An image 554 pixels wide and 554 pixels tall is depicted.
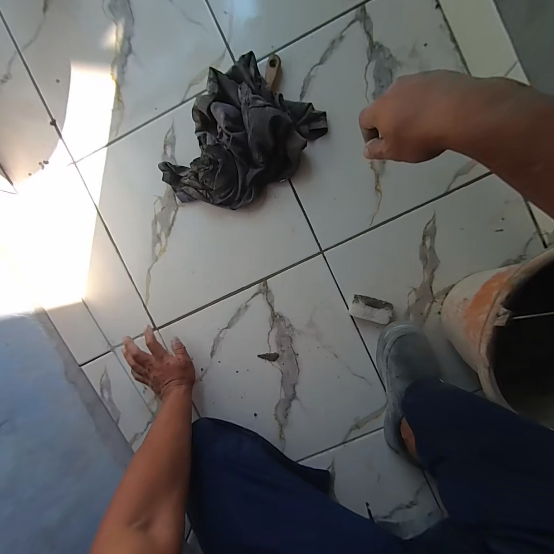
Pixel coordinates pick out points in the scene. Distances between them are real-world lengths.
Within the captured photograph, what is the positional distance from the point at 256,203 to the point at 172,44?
0.365 metres

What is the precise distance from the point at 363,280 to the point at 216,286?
0.316 metres

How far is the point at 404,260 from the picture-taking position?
56.1 cm

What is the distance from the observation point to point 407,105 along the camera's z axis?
0.256 metres

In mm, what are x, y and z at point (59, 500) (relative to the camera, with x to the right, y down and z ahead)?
(-316, 324, 386)

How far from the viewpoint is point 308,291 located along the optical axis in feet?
1.891

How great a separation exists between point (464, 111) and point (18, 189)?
81.2 centimetres

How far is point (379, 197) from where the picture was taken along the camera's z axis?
55.2cm

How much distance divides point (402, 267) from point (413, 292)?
5.8 centimetres

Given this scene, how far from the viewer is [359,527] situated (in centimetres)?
42.2

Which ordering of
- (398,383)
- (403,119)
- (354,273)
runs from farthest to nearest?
(354,273) → (398,383) → (403,119)

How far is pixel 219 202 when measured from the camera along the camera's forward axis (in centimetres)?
55.4

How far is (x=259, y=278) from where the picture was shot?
57.9 cm

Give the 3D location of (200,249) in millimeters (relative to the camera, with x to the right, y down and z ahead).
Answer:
(-166, -59, 582)

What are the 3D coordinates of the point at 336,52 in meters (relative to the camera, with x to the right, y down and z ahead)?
(0.118, -0.442, 0.539)

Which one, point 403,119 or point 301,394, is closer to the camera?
point 403,119

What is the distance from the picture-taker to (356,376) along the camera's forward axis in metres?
0.581

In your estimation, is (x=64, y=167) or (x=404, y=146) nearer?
(x=404, y=146)

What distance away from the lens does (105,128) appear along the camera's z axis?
567mm

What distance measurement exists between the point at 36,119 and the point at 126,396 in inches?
24.82

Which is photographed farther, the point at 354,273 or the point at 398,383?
the point at 354,273

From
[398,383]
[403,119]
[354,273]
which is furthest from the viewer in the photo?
[354,273]

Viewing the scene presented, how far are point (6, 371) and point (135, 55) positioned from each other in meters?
0.631
